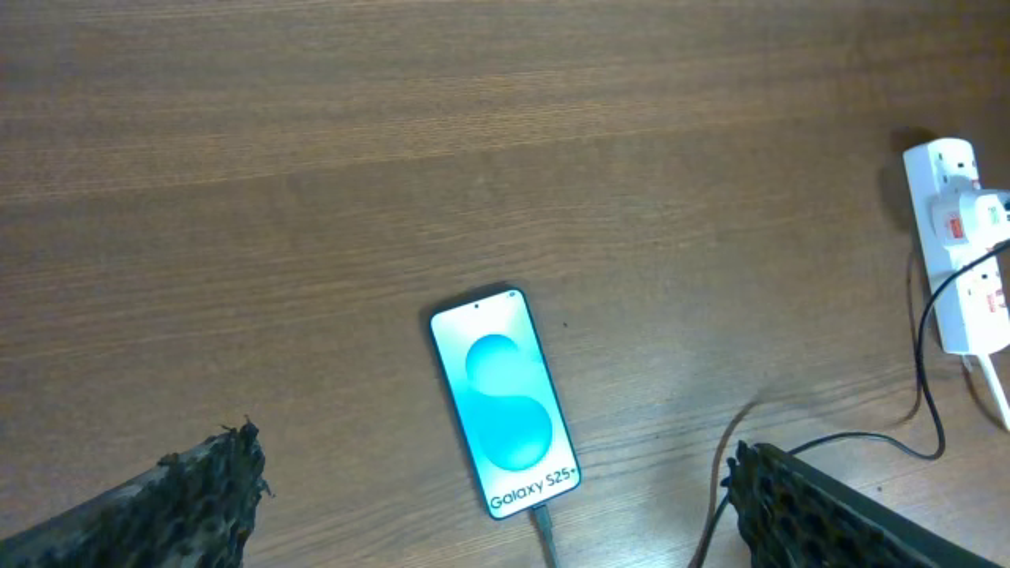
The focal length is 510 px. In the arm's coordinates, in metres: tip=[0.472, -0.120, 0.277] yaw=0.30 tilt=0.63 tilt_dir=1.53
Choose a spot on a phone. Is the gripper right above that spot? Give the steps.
Phone: pixel (485, 338)
Going straight down, the gripper lands at: (410, 380)
Offset right in the image ≈ 0.052 m
Offset up in the image ≈ 0.031 m
Image right, in the arm's axes = (cos(yaw), sin(yaw)) = (cos(0.30), sin(0.30)) = (0.955, 0.296)
Image up, in the arm's axes = (-sin(yaw), cos(yaw)) = (-0.296, 0.955)
Move = offset right × image right + offset up × image up = 0.052 × (0.955, 0.296) + 0.031 × (-0.296, 0.955) = (0.040, 0.045) m
Target = tip + move = (0.472, -0.120) + (0.040, 0.045) = (0.512, -0.075) m
Length of the move = √(0.040² + 0.045²) = 0.060 m
Lined up (within 0.02 m)? 0.060 ≥ 0.02, so no
